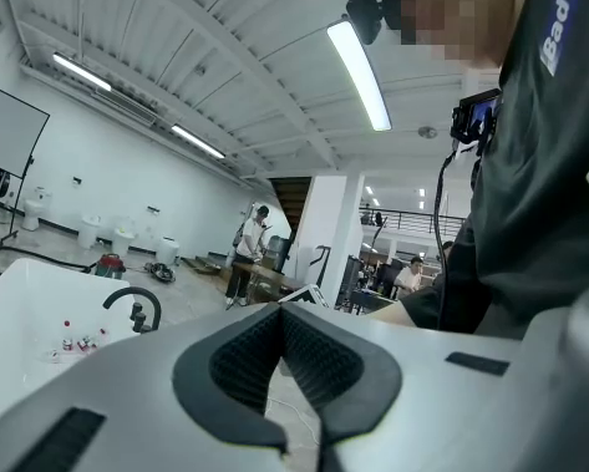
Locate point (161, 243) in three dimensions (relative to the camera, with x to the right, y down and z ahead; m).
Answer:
(-2.942, 0.233, 3.618)

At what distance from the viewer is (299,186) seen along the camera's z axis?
4.281 metres

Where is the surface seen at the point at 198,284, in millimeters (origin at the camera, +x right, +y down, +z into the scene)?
(-1807, 965, 3313)

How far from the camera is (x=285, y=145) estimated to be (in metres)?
3.243

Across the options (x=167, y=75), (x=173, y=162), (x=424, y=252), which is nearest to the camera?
(x=167, y=75)

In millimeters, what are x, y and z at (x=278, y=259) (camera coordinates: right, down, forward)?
(-399, 595, 4678)

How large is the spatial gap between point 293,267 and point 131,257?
3.354 m

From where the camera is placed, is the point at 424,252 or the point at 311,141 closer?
the point at 311,141

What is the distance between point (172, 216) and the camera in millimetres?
4097

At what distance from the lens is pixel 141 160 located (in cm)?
320.9

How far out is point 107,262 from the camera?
150.0 cm

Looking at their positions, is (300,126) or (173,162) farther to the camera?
(173,162)

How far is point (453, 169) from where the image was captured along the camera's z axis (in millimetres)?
2126

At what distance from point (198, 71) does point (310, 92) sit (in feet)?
4.870

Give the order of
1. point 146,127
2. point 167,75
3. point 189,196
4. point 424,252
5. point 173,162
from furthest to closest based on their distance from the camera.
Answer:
point 424,252
point 189,196
point 173,162
point 146,127
point 167,75

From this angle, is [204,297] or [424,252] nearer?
[204,297]

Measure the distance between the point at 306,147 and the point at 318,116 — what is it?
0.901 metres

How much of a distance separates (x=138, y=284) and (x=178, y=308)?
2.541ft

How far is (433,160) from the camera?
90.07 inches

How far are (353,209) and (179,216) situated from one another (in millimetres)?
4066

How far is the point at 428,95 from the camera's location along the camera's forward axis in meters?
1.389

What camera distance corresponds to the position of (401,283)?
2823 millimetres

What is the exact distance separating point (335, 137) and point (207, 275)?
3931mm
